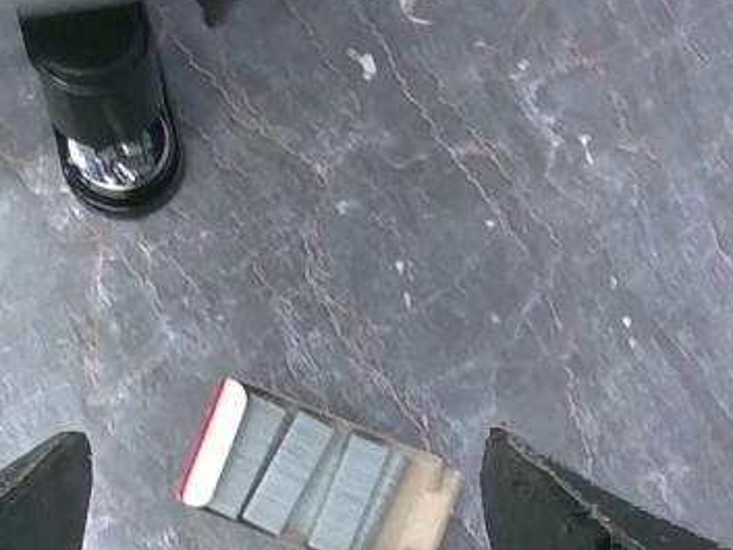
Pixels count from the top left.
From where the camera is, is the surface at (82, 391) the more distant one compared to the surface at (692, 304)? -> nope
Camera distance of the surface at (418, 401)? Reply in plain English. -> 10.0 inches.
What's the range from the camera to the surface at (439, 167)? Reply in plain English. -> Roughly 10.4 inches from the viewpoint.
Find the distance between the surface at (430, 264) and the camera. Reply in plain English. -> The camera is 10.3 inches from the surface at (430, 264).
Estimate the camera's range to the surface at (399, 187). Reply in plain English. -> I'd estimate 10.3 inches.
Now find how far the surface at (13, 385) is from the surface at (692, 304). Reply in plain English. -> Roughly 8.6 inches in a straight line.
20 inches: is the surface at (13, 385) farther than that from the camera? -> nope
